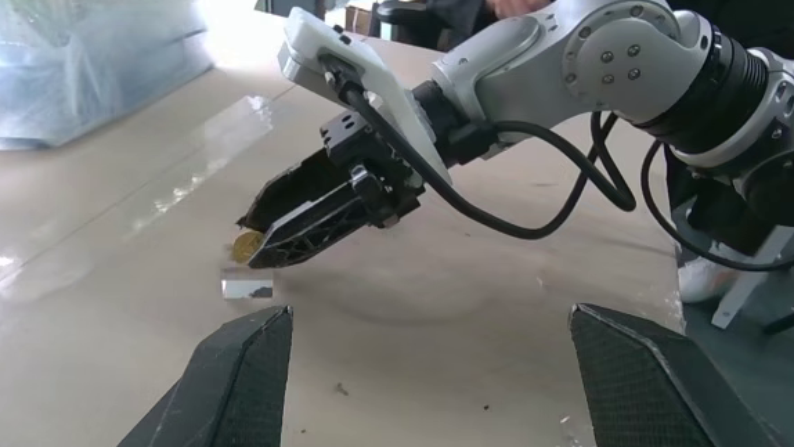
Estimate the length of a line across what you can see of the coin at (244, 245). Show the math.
Actual span ≈ 2.0 cm
Edge pixels: (234, 260), (255, 231)
Span in pixels = √((255 - 234)² + (260 - 231)²) = 36 px
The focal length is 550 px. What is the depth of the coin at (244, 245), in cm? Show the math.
Depth = focal length × actual span / span in pixels = 550 × 2.0 / 36 = 30.6 cm
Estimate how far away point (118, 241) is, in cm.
33.9
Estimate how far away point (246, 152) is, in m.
0.441
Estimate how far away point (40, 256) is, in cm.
32.1
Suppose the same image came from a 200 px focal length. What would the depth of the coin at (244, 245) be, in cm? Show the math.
Depth = focal length × actual span / span in pixels = 200 × 2.0 / 36 = 11.1 cm
